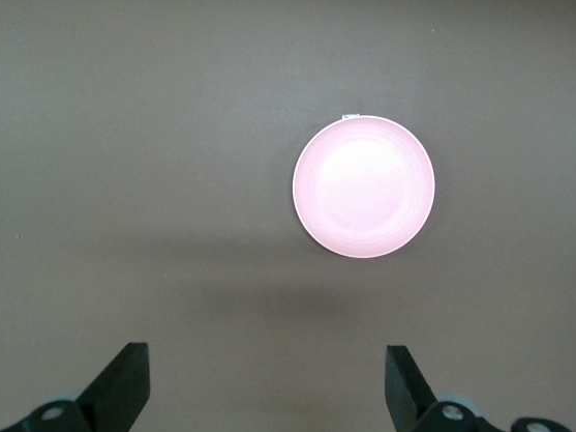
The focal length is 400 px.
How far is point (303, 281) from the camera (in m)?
0.587
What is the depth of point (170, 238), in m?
0.580
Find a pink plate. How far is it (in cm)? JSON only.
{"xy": [363, 178], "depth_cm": 57.3}
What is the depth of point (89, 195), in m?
0.574
